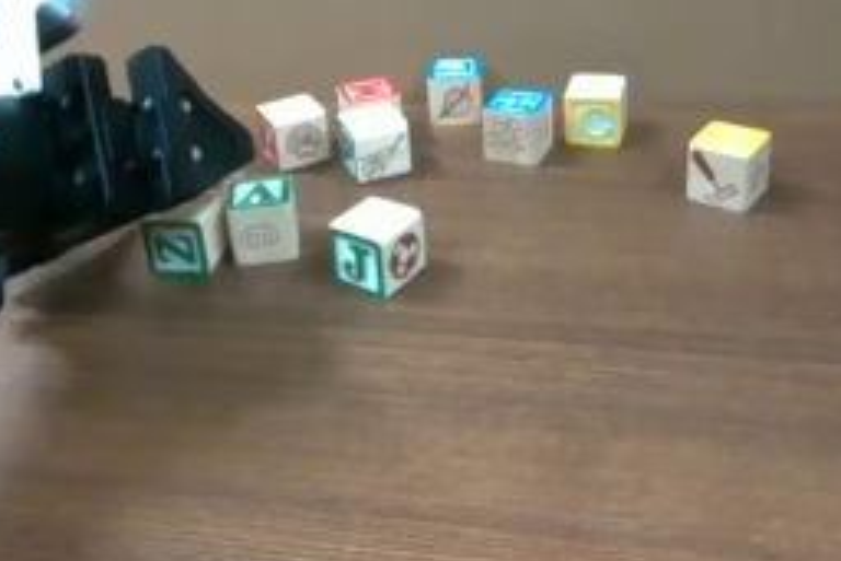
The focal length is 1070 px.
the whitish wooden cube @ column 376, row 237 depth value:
46 centimeters
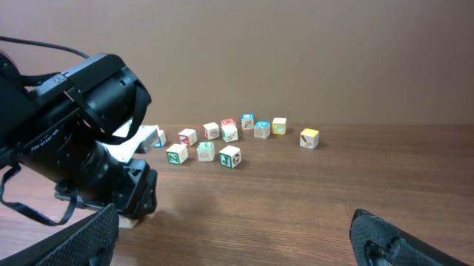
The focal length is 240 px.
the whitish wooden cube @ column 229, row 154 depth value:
46 centimeters
